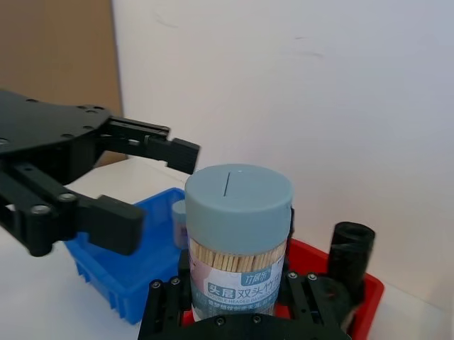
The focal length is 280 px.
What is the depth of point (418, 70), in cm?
36.8
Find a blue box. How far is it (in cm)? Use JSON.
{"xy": [122, 290], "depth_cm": 34.7}
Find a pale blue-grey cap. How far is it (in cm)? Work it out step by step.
Position in the image: (238, 203)
Opposite edges: (186, 209), (290, 209)
Span in pixels = 290 − 186 = 104 px
Actual span ≈ 4.2 cm
Depth = focal length × actual span ÷ span in pixels = 280 × 4.2 ÷ 104 = 11.3 cm
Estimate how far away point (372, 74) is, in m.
0.40
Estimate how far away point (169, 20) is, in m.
0.63
